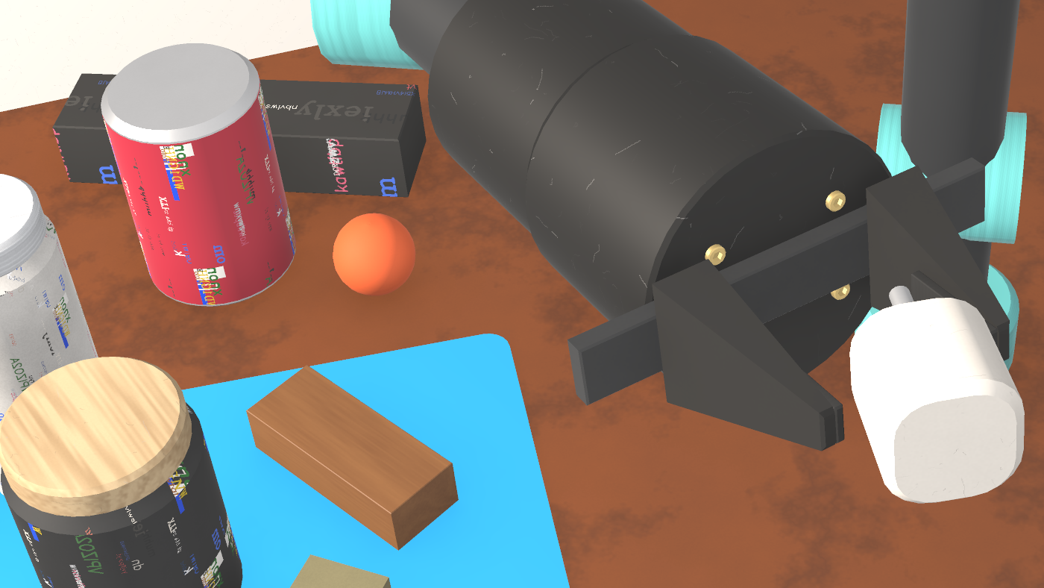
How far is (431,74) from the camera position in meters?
0.535

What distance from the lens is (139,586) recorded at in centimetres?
74.5

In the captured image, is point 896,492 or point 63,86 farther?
point 63,86

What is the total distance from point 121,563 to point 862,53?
514mm

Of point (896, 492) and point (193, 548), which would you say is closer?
point (896, 492)

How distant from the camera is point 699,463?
839 mm

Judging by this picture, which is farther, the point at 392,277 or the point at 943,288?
the point at 392,277

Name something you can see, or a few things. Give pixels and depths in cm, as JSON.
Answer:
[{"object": "plug", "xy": [936, 399], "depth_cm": 39.4}, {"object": "ball", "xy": [373, 254], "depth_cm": 90.7}]

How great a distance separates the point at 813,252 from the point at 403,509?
38.3cm

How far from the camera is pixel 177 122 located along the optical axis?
868mm

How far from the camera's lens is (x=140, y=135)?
86.7 centimetres

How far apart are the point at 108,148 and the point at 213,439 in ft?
0.666

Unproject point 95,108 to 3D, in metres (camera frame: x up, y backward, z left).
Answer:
(0.097, -1.001, 0.223)

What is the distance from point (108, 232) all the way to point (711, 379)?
61.0 cm

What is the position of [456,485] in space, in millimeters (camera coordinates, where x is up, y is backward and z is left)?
(-82, -827, 28)

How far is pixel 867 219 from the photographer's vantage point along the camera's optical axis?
457 millimetres

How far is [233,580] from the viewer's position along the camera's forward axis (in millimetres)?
791

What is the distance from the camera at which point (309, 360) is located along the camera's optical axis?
0.906 m
